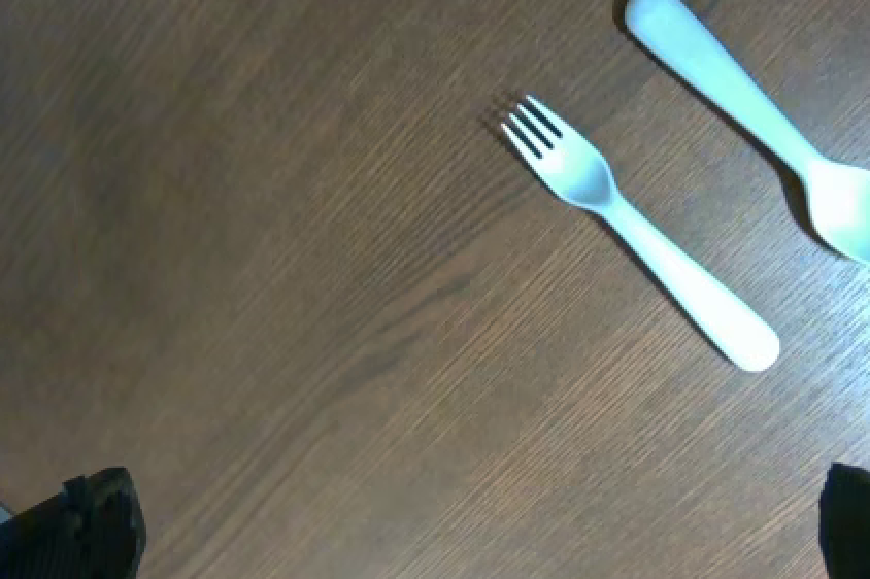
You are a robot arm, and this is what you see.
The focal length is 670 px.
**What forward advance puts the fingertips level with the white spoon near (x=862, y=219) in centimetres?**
19.5

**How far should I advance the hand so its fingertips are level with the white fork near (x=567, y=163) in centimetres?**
21.1

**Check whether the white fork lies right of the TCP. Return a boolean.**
True

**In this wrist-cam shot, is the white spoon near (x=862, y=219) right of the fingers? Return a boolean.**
True

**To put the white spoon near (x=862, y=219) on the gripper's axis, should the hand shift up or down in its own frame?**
down

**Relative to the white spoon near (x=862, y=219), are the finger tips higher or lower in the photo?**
Lower

